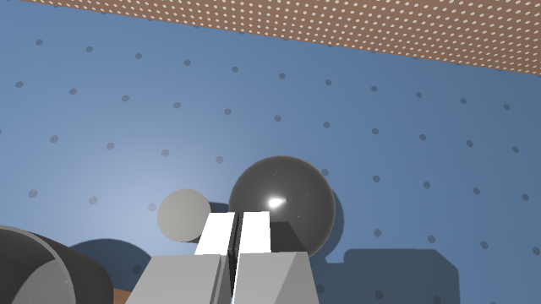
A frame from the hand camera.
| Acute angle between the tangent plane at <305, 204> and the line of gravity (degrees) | 74° |
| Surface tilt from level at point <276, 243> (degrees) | 43° |
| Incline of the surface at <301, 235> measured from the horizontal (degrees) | 36° |
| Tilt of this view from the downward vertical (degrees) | 19° |
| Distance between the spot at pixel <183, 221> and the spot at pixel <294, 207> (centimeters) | 6.4 centimetres |
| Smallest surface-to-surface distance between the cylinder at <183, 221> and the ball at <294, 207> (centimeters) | 0.9 centimetres |
